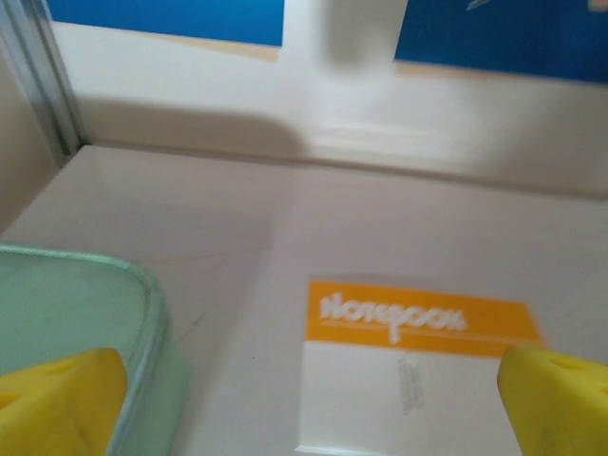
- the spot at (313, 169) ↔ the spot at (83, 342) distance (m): 0.339
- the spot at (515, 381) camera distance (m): 0.087
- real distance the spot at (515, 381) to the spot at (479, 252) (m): 0.328
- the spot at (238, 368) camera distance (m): 0.275
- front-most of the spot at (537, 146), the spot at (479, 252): spot at (479, 252)
